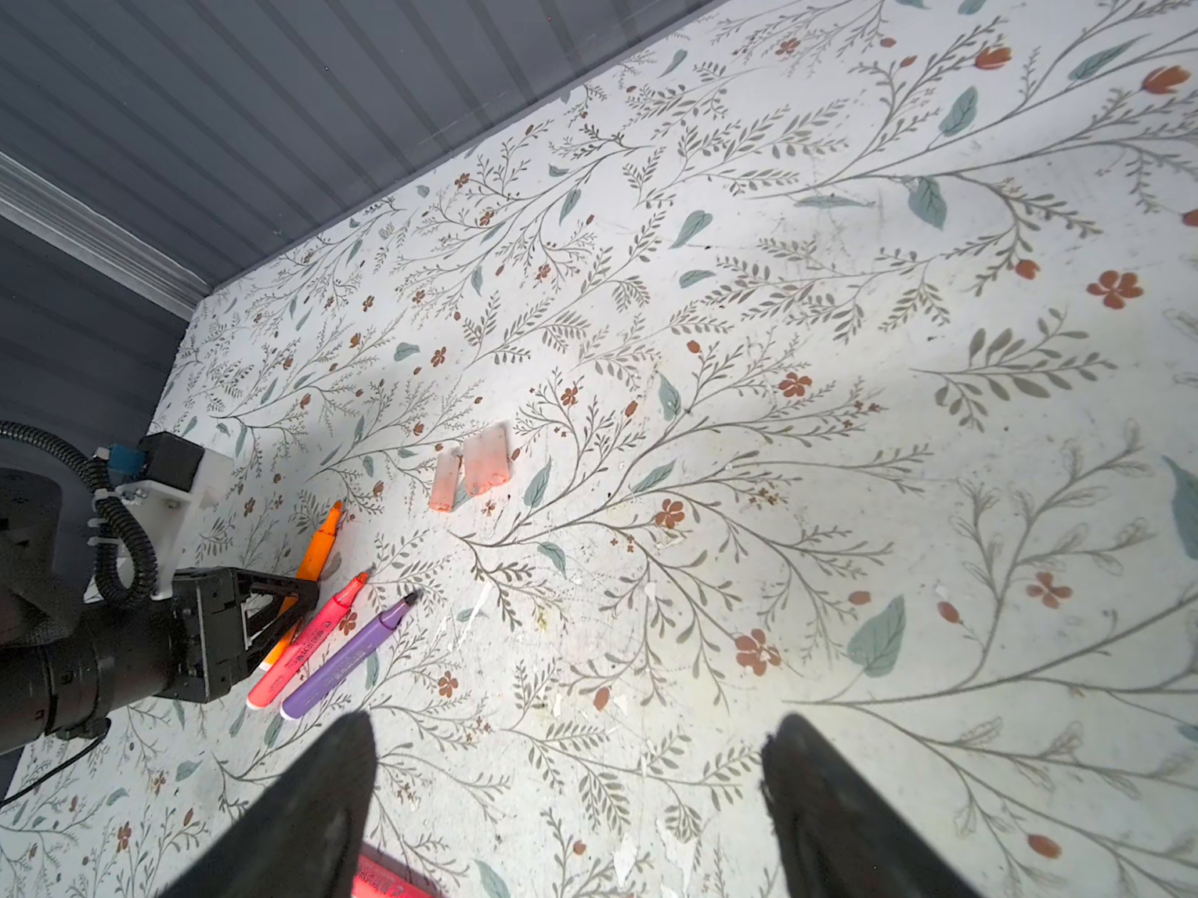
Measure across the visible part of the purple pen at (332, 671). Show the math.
Physical size: about 12.2 cm
Edges: (284, 718), (416, 592)
Size in the image = sqrt((416 - 284)^2 + (718 - 592)^2) = 182 px
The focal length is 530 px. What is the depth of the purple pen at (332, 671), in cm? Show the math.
Distance from the camera = focal length * physical size / size in the image = 530 * 12.2 / 182 = 35.5 cm
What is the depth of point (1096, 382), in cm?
21.1
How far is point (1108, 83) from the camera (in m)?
0.250
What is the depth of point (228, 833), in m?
0.067
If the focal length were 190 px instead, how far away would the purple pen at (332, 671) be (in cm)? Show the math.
Distance from the camera = focal length * physical size / size in the image = 190 * 12.2 / 182 = 12.7 cm
